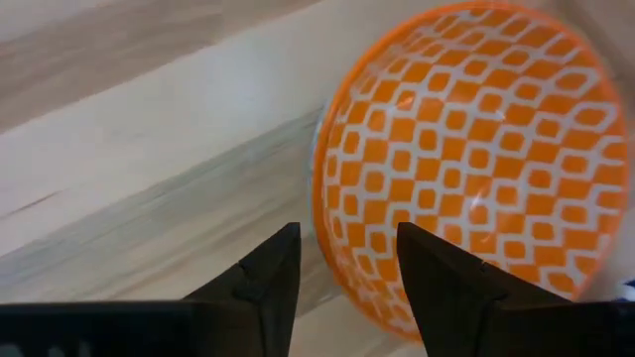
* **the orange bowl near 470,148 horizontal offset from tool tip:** right by 64 mm
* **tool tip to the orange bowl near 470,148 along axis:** 59 mm
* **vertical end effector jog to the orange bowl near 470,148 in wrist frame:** up by 17 mm
